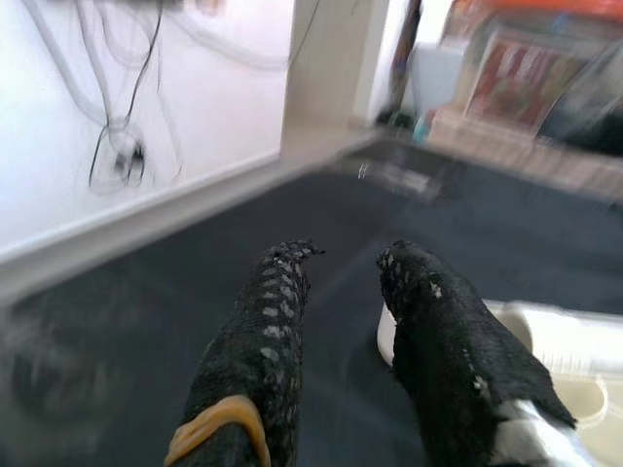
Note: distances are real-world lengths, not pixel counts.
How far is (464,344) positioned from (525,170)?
3.060ft

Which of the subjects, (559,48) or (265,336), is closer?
(265,336)

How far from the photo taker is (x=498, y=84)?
0.864 meters

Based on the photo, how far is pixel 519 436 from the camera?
2.16 inches

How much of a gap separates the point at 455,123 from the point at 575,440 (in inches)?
37.29

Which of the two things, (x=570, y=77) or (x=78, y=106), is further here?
(x=78, y=106)

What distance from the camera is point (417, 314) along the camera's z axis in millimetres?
75

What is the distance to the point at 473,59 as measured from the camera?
34.87 inches

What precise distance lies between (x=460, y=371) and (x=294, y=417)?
27mm

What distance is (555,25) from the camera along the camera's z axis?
78.8 centimetres

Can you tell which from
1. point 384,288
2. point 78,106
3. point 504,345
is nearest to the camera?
point 504,345

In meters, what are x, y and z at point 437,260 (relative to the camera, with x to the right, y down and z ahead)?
(0.026, 0.007, 0.083)

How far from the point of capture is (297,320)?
7.2 cm

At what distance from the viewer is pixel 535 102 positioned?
83.9 centimetres

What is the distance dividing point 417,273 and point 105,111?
53.16 inches

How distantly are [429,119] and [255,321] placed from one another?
0.968 m

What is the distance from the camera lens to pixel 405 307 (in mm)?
80

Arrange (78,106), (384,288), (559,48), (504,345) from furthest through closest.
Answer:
1. (78,106)
2. (559,48)
3. (384,288)
4. (504,345)

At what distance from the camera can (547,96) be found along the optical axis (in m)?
0.823

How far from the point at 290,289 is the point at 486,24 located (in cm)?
97.1

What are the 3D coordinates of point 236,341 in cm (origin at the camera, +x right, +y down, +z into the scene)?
(-1.2, 1.8, 6.2)

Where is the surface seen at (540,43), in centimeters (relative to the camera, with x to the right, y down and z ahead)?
(47.0, -38.1, 80.3)

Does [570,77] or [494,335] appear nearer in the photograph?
[494,335]
